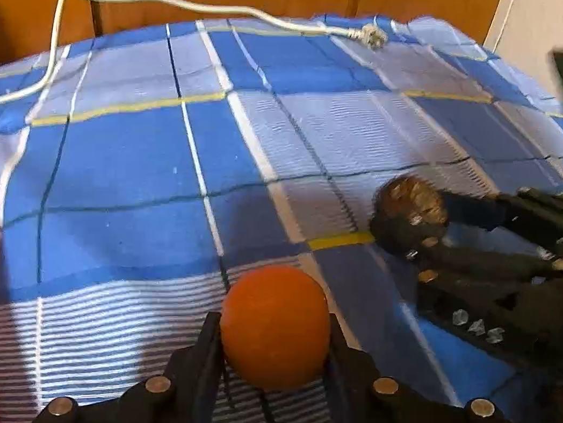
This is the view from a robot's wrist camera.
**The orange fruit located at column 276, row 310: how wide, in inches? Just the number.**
1.3

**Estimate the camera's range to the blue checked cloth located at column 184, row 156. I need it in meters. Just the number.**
0.203

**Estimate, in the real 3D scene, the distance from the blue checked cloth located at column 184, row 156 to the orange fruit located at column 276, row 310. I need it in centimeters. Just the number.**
14.0

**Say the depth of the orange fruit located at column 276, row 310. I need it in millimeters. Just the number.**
96

